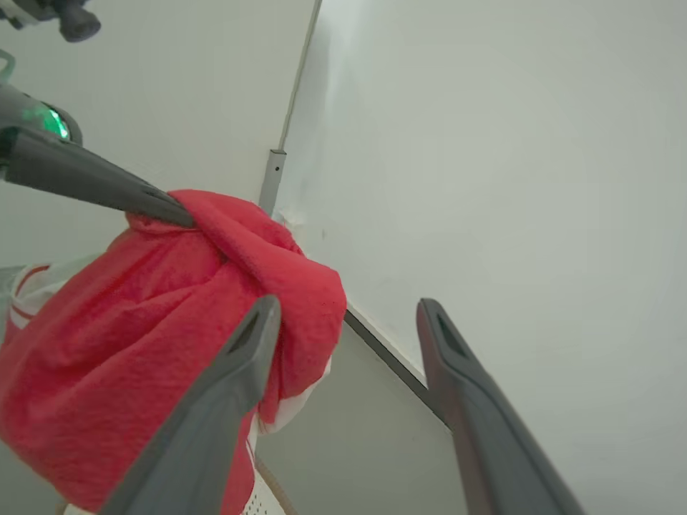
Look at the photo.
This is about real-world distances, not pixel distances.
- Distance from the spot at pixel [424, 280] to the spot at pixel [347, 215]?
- 238 mm
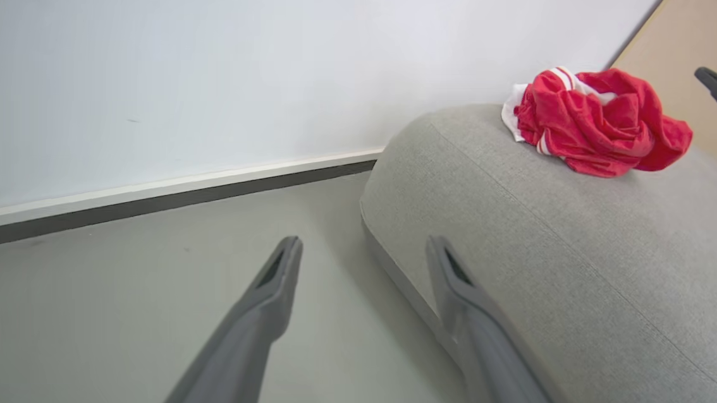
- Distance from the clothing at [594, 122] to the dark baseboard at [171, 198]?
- 711 mm
